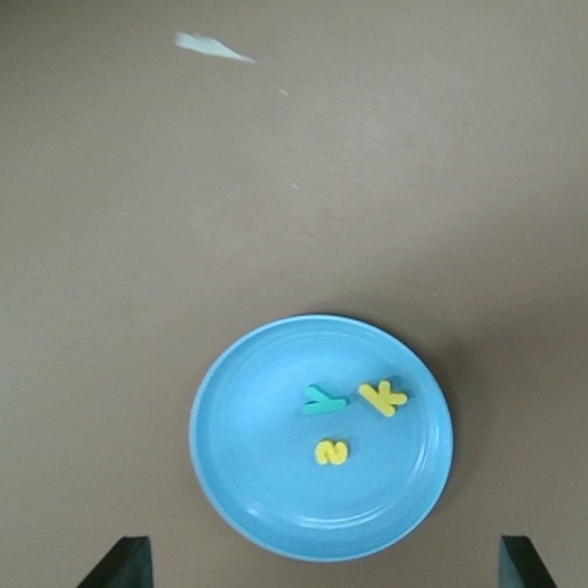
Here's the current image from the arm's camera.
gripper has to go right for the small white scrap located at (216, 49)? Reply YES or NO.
NO

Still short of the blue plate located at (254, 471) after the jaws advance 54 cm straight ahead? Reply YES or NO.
NO

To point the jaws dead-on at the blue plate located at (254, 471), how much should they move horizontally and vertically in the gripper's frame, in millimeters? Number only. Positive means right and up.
-77, -78

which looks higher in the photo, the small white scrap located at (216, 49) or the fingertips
the small white scrap located at (216, 49)

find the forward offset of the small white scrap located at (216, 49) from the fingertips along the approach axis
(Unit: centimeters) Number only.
26.9

